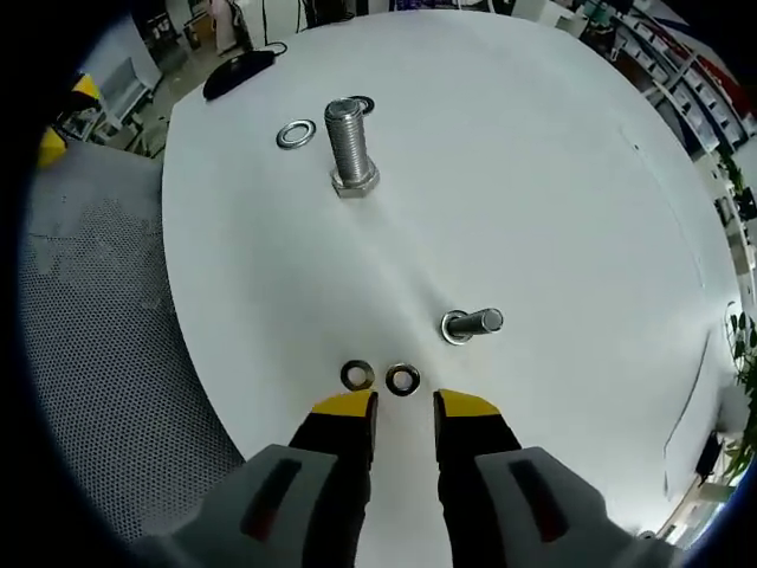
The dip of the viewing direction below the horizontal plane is 77°.
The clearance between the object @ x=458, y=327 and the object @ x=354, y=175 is 3.5 inches.
